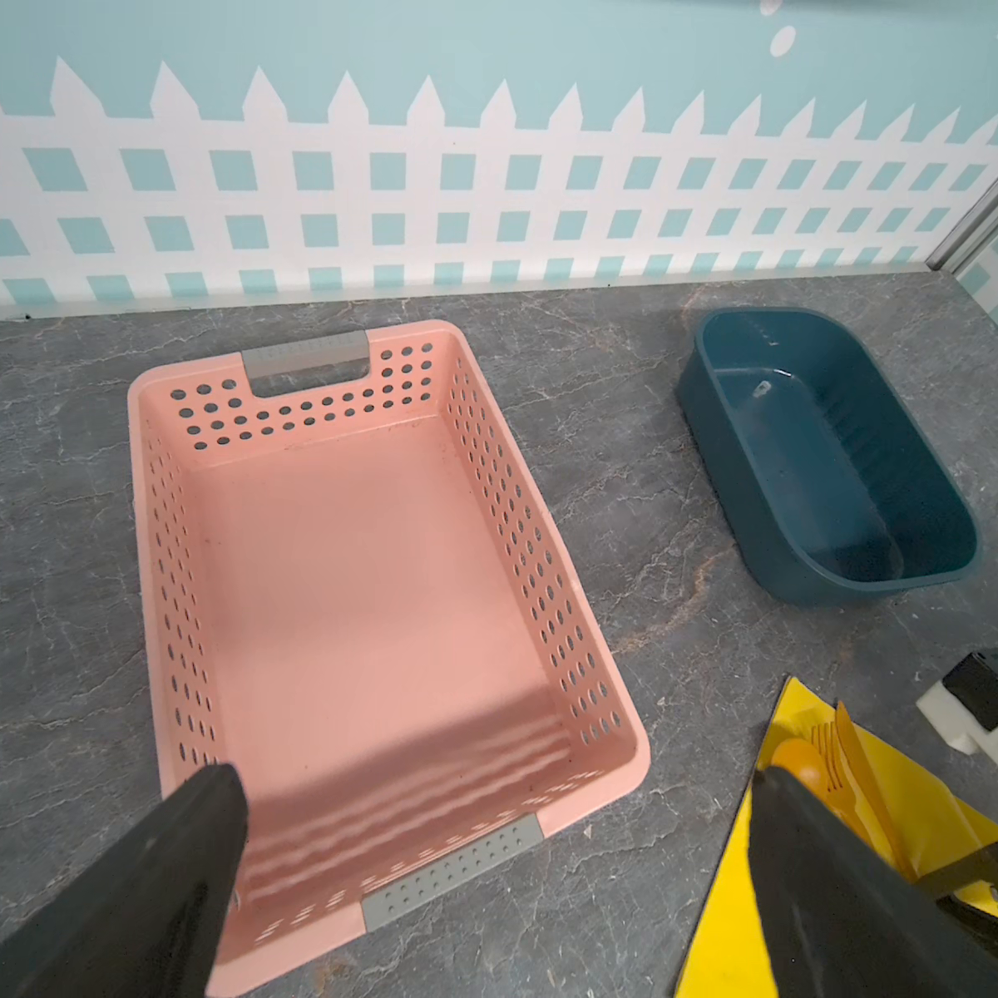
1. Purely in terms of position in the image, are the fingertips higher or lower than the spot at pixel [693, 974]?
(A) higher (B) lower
(A) higher
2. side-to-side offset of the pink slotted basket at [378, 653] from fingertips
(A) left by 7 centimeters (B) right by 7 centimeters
(A) left by 7 centimeters
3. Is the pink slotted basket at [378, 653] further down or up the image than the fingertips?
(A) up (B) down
(A) up
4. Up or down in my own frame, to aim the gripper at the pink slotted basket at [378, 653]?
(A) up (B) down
(B) down
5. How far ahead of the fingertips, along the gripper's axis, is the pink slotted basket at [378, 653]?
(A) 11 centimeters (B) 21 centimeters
(B) 21 centimeters
